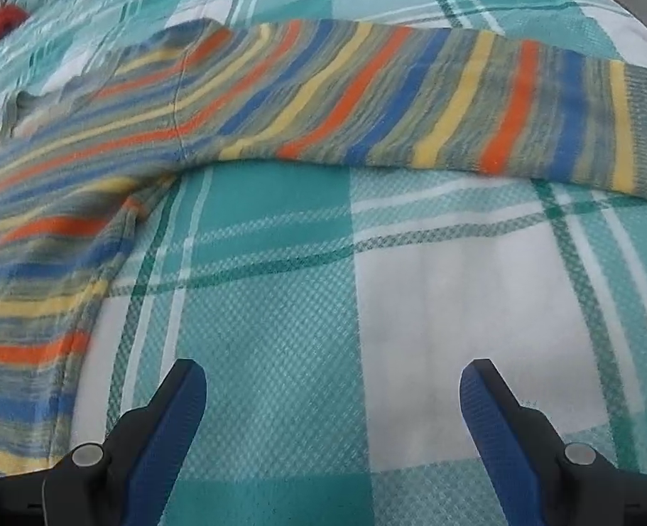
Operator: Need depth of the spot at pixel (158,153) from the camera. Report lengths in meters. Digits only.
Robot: 0.228
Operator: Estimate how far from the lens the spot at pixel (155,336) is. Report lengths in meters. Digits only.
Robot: 0.165
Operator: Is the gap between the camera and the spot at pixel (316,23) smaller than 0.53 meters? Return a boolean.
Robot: true
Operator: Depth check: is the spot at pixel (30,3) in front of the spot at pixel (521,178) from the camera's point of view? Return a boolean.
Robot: false
